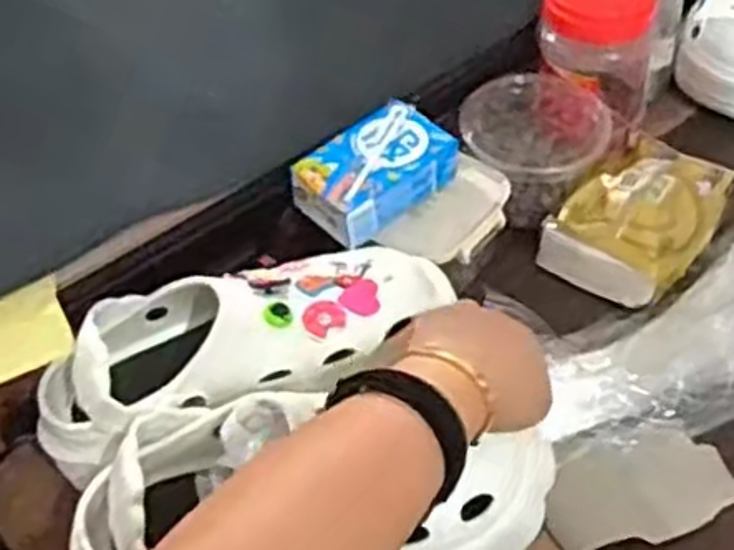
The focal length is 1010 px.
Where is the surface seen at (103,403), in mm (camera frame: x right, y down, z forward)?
(-152, 74, 591)

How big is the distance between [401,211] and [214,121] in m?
0.19

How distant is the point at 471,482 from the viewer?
22.33 inches

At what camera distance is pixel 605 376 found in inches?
25.78

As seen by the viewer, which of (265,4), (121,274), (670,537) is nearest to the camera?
(670,537)

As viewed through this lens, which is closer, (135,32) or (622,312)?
(622,312)

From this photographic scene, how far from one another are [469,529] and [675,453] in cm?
16.6

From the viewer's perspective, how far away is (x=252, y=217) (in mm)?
731

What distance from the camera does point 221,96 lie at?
2.753 ft

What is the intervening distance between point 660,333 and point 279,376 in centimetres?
27.0

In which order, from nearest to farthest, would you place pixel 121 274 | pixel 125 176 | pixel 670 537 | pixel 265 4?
pixel 670 537 → pixel 121 274 → pixel 125 176 → pixel 265 4

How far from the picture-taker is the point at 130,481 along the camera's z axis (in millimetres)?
553

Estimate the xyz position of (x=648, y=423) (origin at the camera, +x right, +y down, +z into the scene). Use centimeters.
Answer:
(18.5, 9.7, 65.8)

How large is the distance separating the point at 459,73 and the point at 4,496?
1.511 feet

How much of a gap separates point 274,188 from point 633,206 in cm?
26.1

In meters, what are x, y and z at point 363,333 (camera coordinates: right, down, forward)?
(-0.002, 0.036, 0.625)

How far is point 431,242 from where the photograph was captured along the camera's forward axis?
0.72 metres

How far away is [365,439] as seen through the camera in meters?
0.42

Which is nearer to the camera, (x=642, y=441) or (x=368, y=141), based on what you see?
(x=642, y=441)

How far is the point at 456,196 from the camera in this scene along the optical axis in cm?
74.0

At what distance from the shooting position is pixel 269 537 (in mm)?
384

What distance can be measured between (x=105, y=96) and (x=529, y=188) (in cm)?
33.8

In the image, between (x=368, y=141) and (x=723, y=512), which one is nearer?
(x=723, y=512)
